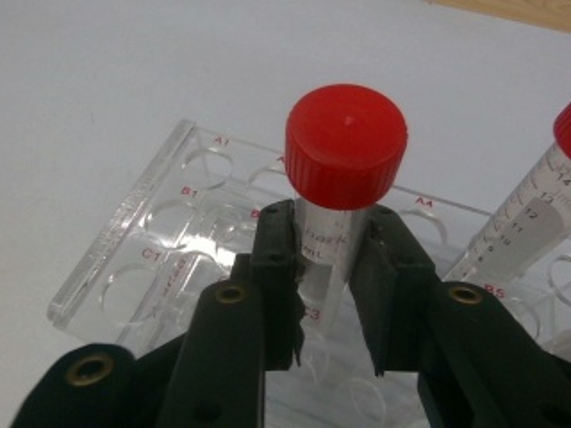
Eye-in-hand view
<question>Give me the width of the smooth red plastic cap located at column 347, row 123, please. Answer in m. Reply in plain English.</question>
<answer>Around 0.017 metres across.</answer>
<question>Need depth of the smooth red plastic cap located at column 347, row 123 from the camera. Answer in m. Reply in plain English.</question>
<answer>The depth is 0.057 metres.</answer>
